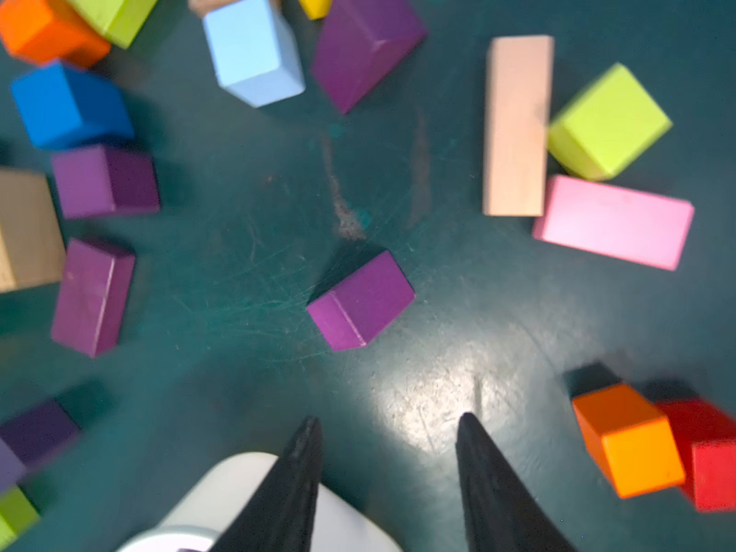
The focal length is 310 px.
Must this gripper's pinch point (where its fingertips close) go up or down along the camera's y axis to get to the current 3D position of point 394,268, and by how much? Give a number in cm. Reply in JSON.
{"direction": "up", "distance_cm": 5.1}

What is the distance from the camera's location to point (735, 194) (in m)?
0.141

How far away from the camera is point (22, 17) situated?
0.492 ft

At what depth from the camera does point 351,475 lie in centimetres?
19.4

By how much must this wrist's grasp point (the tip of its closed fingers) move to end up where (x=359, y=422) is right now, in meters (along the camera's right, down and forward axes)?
(-0.010, 0.034, 0.091)

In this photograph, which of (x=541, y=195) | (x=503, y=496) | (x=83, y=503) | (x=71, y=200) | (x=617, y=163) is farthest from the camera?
(x=83, y=503)

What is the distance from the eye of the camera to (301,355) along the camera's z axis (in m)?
0.187

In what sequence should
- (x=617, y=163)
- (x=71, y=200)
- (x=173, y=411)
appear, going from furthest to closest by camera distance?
(x=173, y=411) → (x=71, y=200) → (x=617, y=163)

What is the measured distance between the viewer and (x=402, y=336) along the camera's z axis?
17.6cm

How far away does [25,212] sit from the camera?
0.605 feet

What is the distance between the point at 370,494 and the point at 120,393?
0.556 feet

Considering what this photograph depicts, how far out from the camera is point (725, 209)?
14.2cm

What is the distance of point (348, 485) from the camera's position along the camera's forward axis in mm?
195

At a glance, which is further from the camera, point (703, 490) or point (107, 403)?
point (107, 403)

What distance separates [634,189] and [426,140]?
10.6 cm

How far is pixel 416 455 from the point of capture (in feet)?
0.609

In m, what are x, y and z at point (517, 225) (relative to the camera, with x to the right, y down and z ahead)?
(0.078, -0.025, 0.158)

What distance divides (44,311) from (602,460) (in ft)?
1.084

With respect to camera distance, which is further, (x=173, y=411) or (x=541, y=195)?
(x=173, y=411)

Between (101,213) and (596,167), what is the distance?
0.773 ft

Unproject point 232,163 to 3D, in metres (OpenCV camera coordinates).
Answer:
(-0.076, -0.059, 0.176)

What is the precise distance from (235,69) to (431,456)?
21.4cm

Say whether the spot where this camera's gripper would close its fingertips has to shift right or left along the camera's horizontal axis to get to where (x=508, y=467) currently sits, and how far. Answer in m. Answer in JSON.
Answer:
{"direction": "right", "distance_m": 0.029}

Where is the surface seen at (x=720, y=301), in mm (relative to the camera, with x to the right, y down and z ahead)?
(178, 12, 149)

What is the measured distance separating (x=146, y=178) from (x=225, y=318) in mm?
85

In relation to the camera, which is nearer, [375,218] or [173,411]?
[375,218]

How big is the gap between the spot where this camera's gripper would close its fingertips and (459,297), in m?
0.091
